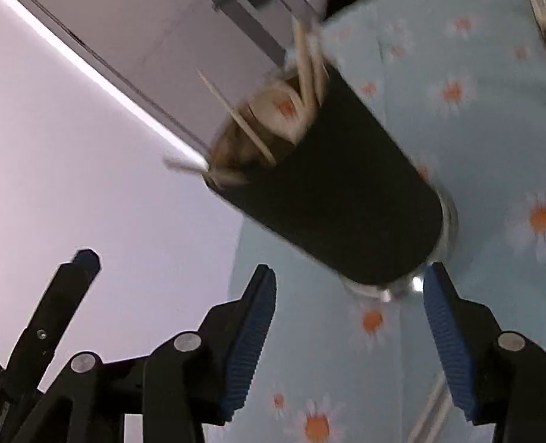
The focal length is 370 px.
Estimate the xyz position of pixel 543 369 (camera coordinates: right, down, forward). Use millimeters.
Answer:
(55, 34, 57)

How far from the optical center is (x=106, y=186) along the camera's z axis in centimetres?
145.4

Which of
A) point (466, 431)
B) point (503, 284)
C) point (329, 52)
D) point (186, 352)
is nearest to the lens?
point (186, 352)

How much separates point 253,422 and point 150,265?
1311 mm

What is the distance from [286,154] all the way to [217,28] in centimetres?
127.1

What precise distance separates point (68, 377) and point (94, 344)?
1404 mm

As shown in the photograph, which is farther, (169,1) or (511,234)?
(169,1)

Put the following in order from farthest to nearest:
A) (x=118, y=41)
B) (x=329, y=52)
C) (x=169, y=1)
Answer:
(x=118, y=41) > (x=169, y=1) > (x=329, y=52)

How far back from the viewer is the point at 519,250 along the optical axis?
21.8cm

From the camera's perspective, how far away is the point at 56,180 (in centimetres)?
128.5

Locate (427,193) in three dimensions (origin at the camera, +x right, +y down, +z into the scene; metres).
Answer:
(0.118, -0.021, 0.262)

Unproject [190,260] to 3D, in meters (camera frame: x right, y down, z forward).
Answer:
(-0.393, 0.188, 1.685)

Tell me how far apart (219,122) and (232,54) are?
14.81 inches

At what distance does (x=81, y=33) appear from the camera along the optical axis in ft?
4.25

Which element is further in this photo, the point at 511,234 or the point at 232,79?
the point at 232,79

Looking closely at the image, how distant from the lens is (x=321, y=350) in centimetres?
30.9

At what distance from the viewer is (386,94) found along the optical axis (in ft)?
1.36

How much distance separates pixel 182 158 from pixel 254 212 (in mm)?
1665

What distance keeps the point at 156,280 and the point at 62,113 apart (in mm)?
828

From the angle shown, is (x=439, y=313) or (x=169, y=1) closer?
(x=439, y=313)

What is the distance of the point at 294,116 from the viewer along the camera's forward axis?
0.26m

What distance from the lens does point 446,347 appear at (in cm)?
8.5

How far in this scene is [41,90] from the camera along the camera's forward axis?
1275mm
